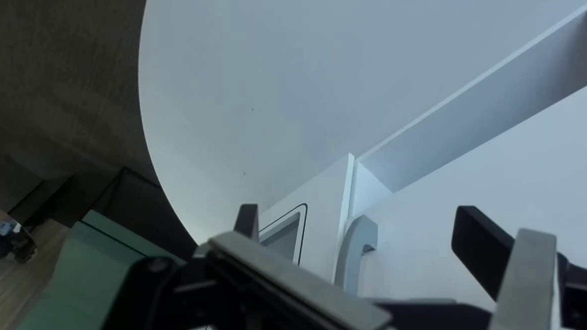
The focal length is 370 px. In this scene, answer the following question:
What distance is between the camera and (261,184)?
617 mm

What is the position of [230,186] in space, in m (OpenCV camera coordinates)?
(-0.109, 0.037, 0.636)

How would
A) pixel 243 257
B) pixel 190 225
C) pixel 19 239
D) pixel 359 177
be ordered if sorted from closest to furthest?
pixel 243 257 → pixel 359 177 → pixel 190 225 → pixel 19 239

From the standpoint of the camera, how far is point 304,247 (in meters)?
0.433

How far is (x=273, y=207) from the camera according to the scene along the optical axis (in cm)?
61.2

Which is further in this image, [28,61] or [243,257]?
[28,61]

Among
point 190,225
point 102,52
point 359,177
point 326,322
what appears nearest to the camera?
point 326,322

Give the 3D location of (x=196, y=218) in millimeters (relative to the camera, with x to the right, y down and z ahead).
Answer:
(-190, 105, 714)

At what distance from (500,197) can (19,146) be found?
236.7 centimetres

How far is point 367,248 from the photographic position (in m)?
0.321

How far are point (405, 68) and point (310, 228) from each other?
22.6 cm

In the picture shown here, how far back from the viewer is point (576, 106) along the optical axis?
0.858ft

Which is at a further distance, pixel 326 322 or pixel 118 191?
pixel 118 191

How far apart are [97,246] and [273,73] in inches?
52.44

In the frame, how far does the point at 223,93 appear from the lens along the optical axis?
0.522 meters

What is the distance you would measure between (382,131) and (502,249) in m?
0.386

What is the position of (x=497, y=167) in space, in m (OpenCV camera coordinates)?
(0.153, 0.002, 0.279)

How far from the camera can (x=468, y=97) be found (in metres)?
0.397

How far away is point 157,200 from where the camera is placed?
1.984 meters

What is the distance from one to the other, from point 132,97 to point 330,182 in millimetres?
1379

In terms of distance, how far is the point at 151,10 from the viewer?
1.527ft

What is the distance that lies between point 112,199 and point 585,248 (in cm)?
219.7

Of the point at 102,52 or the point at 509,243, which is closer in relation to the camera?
the point at 509,243
